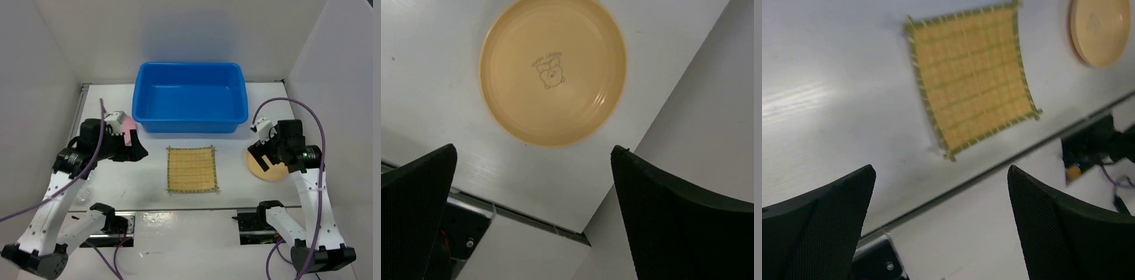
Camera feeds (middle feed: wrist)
fingertip-to-yellow-tan plate at pixel <553, 67> distance: 0.218 meters.
